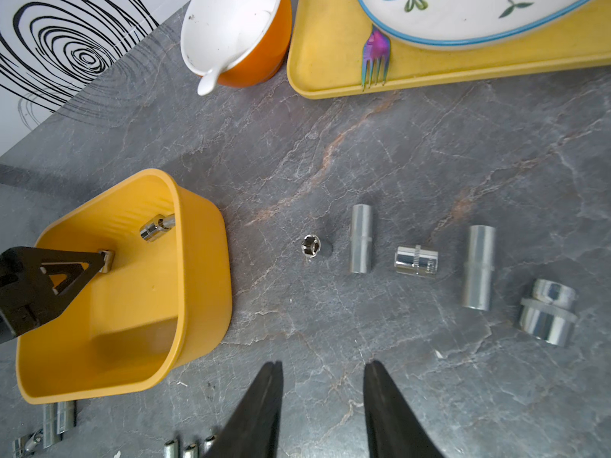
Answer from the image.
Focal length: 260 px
Q: What is the distance between the camera and the point at (240, 112)? Roughly is fine. Don't use digits.
A: Eleven inches
Q: Give me the range from the camera to the point at (378, 138). Roughly is fine. Don't use digits.
A: Eight inches
Q: What depth would a depth sensor at the camera report for the point at (602, 54)? Roughly is fine. Don't use digits.
A: Five inches
